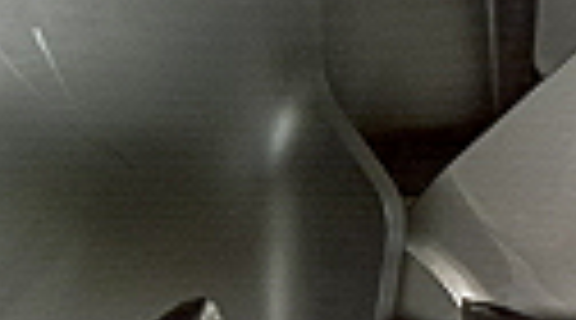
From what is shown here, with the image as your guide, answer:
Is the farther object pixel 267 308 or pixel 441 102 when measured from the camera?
pixel 441 102

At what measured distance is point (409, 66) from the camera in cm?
27.7

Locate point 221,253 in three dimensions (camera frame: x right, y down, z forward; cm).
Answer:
(-2.9, 4.1, 17.9)

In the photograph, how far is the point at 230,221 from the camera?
7.07 inches

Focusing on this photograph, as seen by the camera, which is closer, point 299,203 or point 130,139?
point 130,139

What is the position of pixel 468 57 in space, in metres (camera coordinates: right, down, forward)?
(0.131, -0.075, 0.309)

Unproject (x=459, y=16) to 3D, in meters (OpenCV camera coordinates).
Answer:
(0.121, -0.102, 0.299)

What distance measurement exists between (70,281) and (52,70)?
75 millimetres

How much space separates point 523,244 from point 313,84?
0.358 ft

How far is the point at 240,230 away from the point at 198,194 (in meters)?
0.027

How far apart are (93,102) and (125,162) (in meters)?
0.024

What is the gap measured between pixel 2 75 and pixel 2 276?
0.218 feet

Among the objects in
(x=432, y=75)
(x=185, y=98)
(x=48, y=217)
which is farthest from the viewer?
(x=432, y=75)

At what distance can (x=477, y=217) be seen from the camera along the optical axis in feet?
0.565

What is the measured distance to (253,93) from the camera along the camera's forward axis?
17.8cm

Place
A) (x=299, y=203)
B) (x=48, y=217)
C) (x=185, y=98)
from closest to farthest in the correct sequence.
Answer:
(x=48, y=217) → (x=185, y=98) → (x=299, y=203)

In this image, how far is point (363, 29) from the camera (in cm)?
25.0

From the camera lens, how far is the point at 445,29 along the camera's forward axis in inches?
11.52

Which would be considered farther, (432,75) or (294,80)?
(432,75)

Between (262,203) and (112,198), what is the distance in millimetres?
66

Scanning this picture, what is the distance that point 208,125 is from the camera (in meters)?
0.167

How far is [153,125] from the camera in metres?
0.154

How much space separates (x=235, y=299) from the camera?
0.186m
